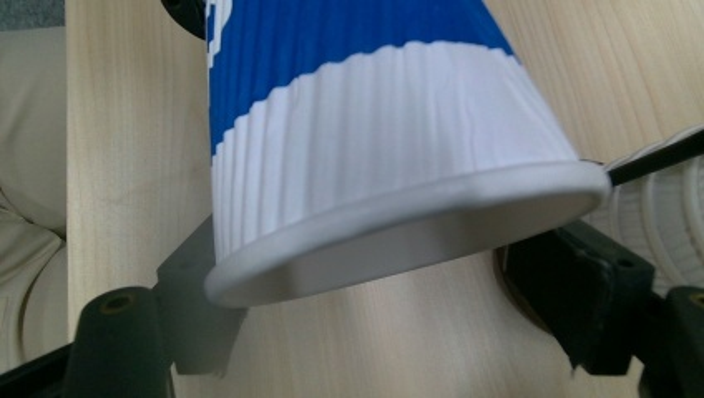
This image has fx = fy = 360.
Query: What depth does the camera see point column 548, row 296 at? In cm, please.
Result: Somewhere near 8.3 centimetres.
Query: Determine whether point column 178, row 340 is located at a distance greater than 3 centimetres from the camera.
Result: Yep
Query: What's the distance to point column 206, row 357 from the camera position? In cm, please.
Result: Roughly 7.2 centimetres from the viewpoint.
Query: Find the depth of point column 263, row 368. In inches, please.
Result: Maybe 7.3 inches.
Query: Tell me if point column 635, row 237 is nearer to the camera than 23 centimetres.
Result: Yep
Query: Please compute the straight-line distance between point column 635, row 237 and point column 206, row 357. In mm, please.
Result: roughly 145 millimetres
